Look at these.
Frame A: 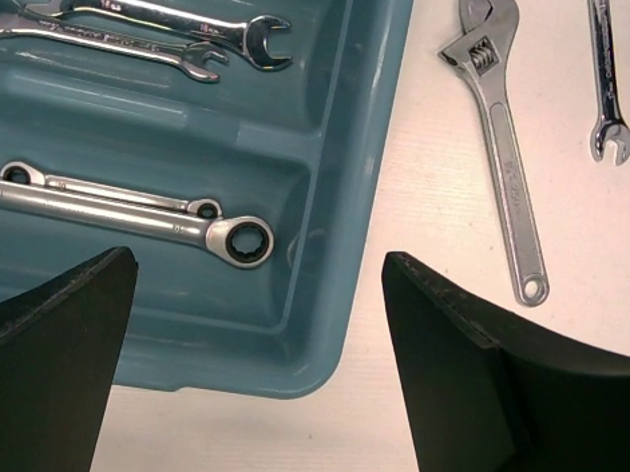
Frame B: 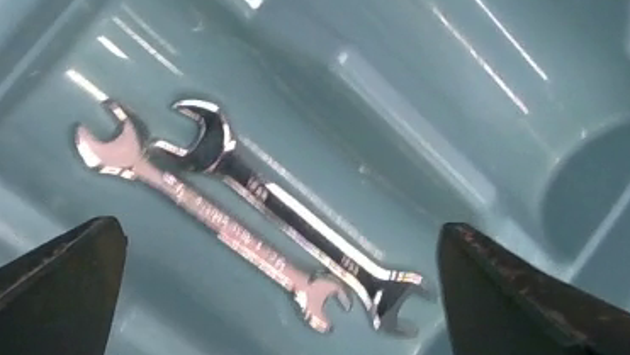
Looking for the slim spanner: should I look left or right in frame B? left
